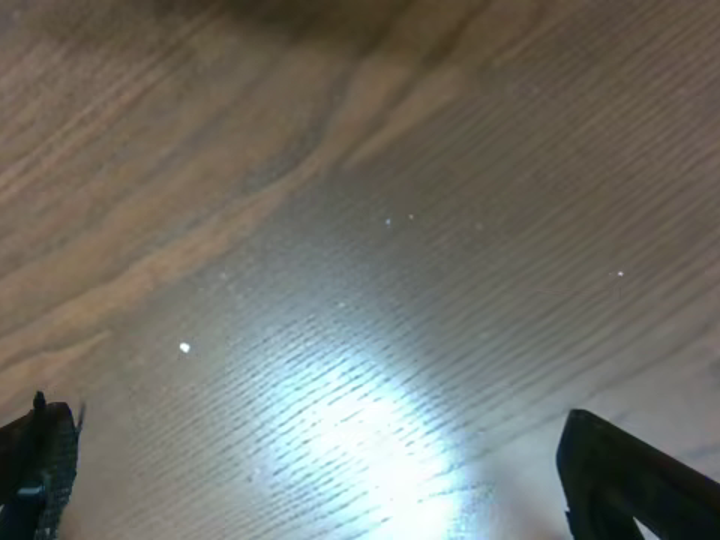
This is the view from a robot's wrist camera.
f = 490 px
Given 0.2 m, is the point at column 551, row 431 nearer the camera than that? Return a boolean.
False
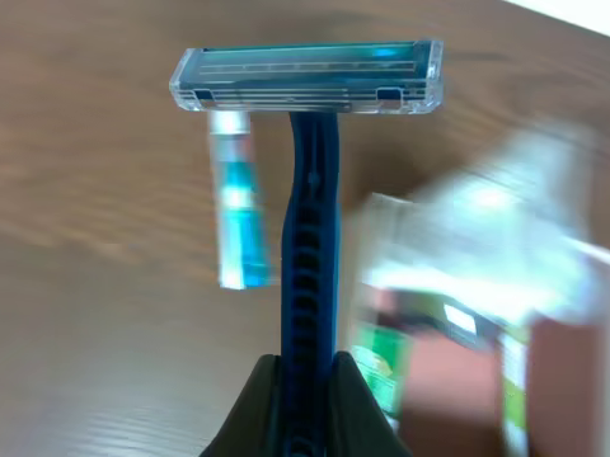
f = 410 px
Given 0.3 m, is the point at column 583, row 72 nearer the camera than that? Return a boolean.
False
